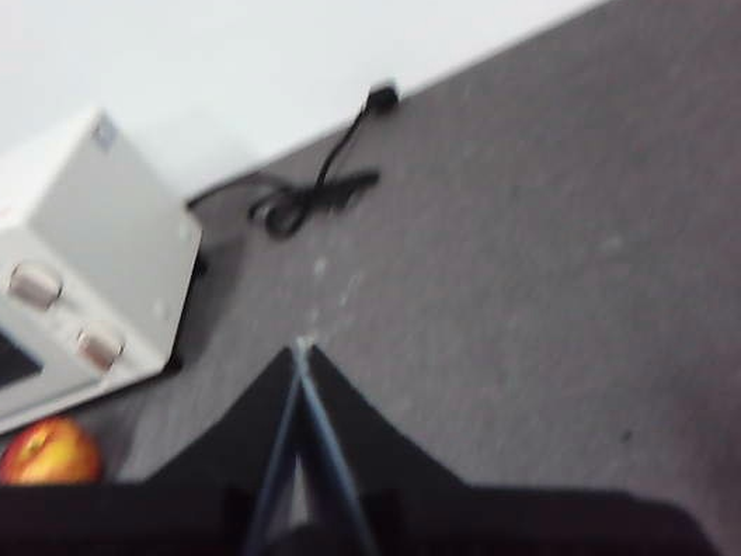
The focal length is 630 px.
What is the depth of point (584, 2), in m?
0.706
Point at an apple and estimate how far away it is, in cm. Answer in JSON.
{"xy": [51, 454], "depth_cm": 47.6}
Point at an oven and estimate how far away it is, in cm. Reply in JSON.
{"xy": [13, 291], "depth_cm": 47.1}
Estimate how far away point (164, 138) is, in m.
0.815
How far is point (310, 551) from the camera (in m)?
0.111
